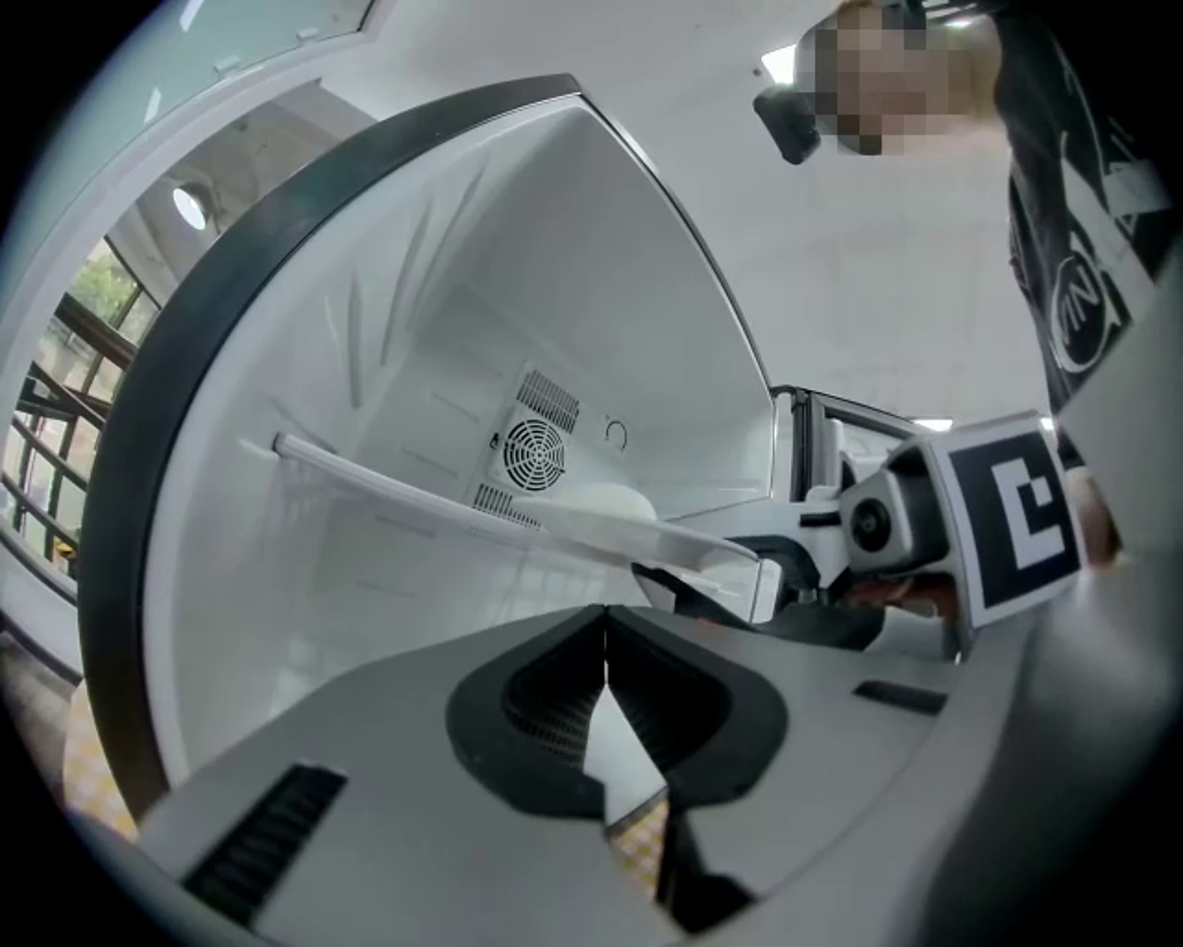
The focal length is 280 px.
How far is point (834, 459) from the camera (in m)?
0.263
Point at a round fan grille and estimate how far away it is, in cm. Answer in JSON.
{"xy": [531, 455], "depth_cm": 30.5}
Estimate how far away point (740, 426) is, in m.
0.339
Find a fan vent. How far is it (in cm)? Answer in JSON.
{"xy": [540, 393], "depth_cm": 32.2}
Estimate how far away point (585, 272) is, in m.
0.215
